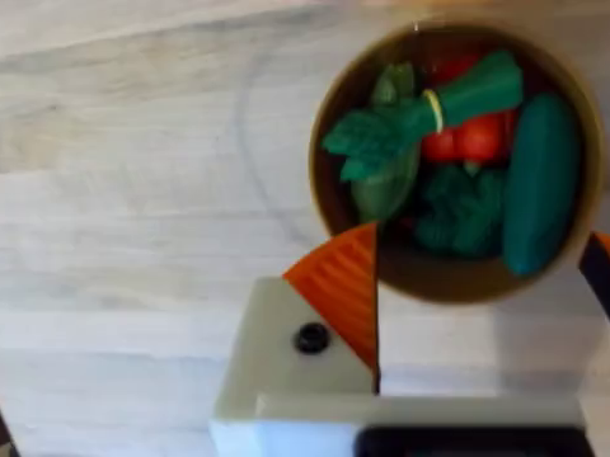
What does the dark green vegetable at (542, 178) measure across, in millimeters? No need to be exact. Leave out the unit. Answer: 32
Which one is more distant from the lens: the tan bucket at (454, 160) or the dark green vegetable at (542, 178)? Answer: tan bucket
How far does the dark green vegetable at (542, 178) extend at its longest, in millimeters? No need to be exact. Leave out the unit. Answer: 85
